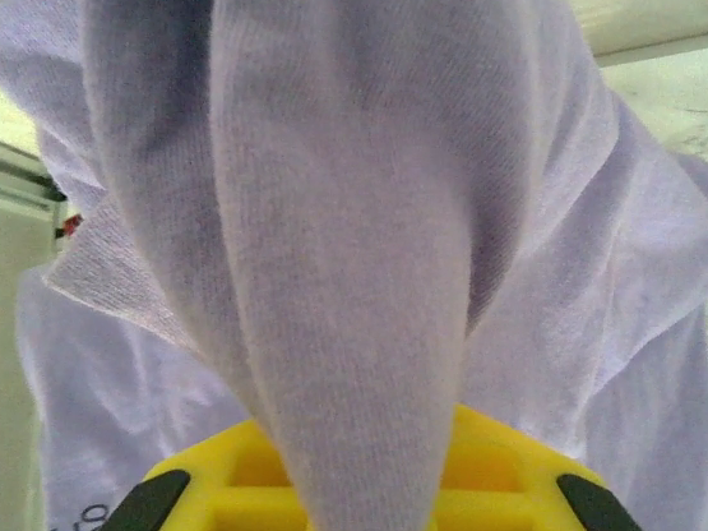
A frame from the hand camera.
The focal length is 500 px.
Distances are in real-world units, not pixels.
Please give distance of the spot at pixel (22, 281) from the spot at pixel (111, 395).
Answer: around 0.087 meters
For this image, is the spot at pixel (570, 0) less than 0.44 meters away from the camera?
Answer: yes
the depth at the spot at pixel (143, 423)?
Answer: around 0.240 meters
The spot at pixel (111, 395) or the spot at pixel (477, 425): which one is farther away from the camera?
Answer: the spot at pixel (111, 395)
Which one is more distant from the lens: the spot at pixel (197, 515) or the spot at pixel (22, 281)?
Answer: the spot at pixel (22, 281)
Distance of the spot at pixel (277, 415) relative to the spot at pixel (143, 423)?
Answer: around 0.215 meters
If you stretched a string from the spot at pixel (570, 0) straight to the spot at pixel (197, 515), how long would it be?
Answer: around 0.255 meters
